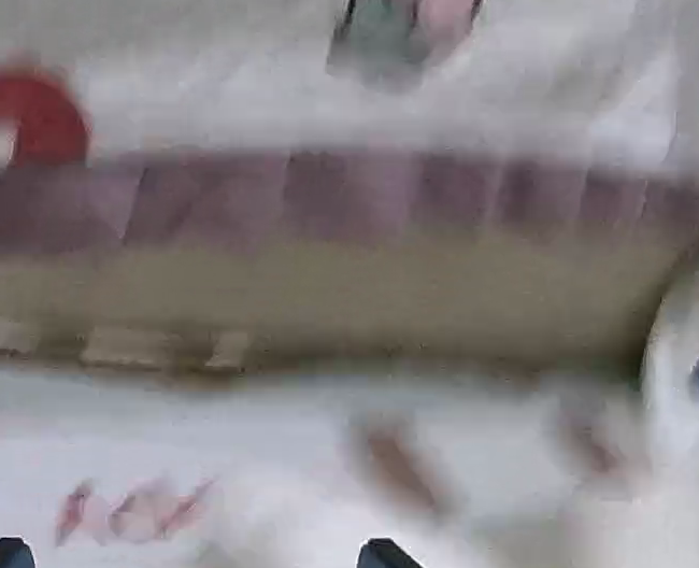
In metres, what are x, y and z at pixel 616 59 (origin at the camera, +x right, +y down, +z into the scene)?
(0.133, -0.110, 0.375)

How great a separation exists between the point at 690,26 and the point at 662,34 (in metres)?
0.02

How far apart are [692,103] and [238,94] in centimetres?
26.4

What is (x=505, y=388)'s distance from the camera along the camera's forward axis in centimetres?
51.0

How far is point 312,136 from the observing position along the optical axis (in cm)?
31.7

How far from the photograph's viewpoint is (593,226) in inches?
16.84

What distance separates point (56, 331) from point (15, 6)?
134mm

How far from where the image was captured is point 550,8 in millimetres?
341

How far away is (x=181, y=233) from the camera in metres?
0.31

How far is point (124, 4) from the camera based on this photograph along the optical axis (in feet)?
0.81

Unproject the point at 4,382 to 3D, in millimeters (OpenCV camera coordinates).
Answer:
(-136, 37, 302)

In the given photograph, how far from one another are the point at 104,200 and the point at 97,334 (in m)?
0.06

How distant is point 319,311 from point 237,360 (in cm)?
4.4

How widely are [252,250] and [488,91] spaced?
4.93 inches

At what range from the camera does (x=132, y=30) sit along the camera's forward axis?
0.834 feet

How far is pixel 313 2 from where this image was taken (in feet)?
0.93

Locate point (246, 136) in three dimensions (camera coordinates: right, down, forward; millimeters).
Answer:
(-37, -56, 302)

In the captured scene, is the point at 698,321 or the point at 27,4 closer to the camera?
the point at 27,4

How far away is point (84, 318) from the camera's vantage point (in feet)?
1.02
